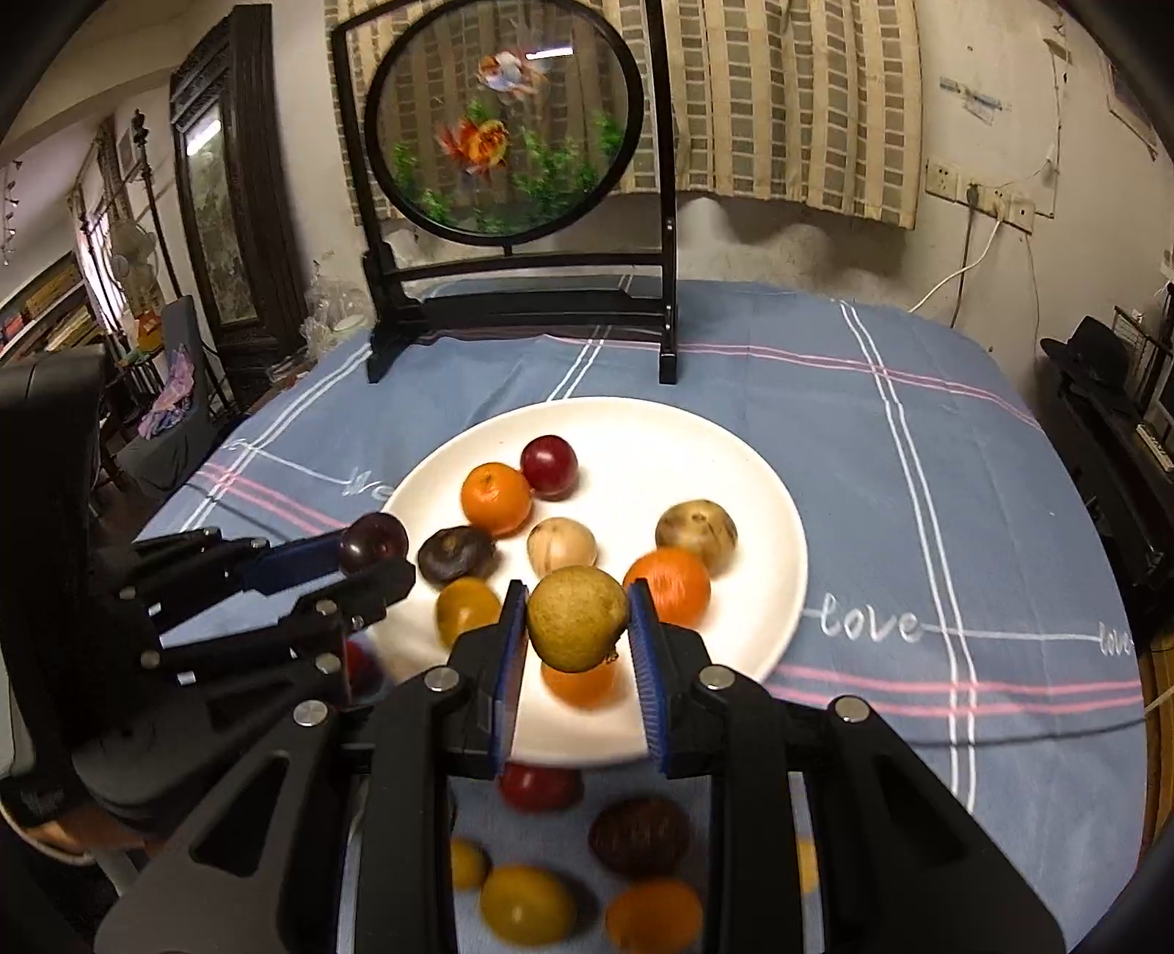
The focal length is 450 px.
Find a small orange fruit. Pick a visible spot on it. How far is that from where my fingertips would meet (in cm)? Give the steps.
Where the fingertips would meet: at (584, 603), depth ≈ 12.9 cm
Small orange fruit: at (495, 492), depth ≈ 26.7 cm
Ahead = object depth − fingertip depth = 26.7 − 12.9 = 13.8 cm
Right of the fingertips ≈ -5.2 cm
Down from the fingertips ≈ -2.9 cm
Distance = √(ahead² + right² + down²) = √(13.8² + (-5.2)² + (-2.9)²) = 15.0 cm
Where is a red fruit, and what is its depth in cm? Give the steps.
Position in the image: (548, 459)
Edge pixels: (534, 439), (567, 493)
Size in the image = √((567 − 534)² + (493 − 439)²) = 63 px
Actual size ≈ 4.2 cm
Depth = focal length × actual size ÷ size in the image = 450 × 4.2 ÷ 63 = 30.0 cm
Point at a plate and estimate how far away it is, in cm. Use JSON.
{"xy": [646, 459], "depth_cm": 31.7}
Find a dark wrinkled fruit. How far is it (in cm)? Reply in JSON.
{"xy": [637, 836], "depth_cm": 14.0}
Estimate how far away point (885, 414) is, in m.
0.330
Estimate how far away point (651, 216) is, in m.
0.918
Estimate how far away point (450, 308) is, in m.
0.497
